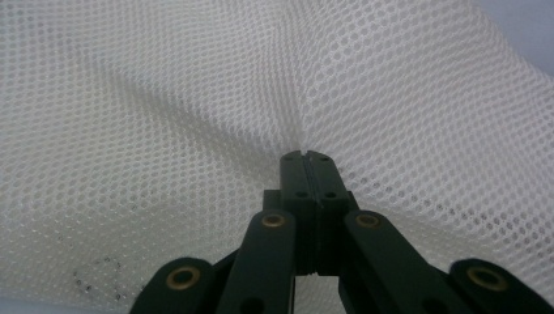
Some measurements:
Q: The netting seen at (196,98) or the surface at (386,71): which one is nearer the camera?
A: the surface at (386,71)
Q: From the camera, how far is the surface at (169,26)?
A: 184 mm
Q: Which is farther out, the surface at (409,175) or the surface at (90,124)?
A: the surface at (90,124)
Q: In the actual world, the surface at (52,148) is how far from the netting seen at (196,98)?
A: 75 mm
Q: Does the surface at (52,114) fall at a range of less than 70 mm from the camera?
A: no
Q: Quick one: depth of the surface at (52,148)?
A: 140 mm
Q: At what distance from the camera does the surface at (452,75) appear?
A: 138 mm
